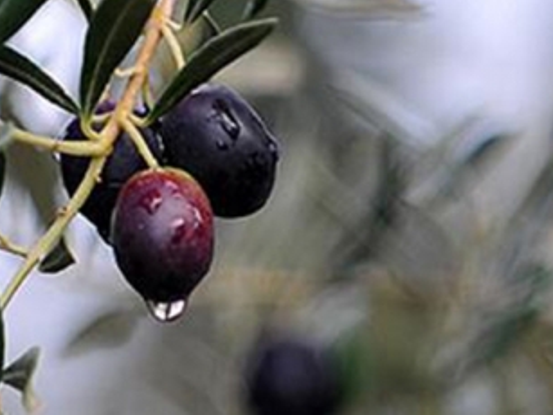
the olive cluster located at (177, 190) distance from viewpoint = 52.0cm
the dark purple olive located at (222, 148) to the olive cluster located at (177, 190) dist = 1.8cm
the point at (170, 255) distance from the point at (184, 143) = 2.5cm
